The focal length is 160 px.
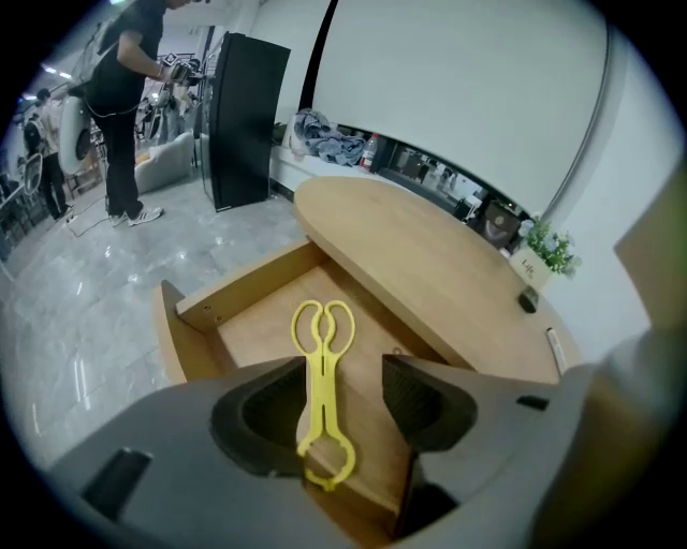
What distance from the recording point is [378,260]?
6.32 inches

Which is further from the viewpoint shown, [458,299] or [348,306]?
[348,306]

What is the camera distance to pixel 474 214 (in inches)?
21.78

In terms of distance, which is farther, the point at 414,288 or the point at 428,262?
the point at 428,262

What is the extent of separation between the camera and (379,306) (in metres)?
0.250

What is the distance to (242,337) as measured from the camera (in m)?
0.183

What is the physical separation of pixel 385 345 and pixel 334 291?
11.4cm

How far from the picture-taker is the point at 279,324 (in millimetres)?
206

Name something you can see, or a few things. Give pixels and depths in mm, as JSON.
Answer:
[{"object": "open wooden drawer", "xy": [247, 290], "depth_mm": 189}]

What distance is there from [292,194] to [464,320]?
128.8 cm

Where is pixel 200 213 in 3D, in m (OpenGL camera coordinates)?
(-0.950, 0.399, -0.805)

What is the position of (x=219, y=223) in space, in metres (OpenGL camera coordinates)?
(-0.751, 0.306, -0.793)

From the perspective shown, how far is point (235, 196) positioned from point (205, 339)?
109.2 cm

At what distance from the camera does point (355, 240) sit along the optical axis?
0.173m

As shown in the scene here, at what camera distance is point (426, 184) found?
91.0 cm

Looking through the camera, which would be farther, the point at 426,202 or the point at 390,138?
the point at 390,138

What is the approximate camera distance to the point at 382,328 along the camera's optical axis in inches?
9.07

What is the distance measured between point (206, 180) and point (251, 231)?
25.80 inches
